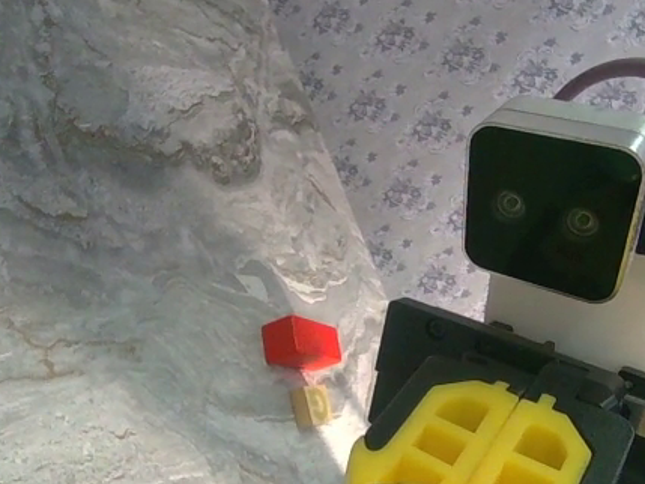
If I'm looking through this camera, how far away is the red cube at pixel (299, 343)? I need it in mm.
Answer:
433 mm
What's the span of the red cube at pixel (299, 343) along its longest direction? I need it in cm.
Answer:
6.1 cm
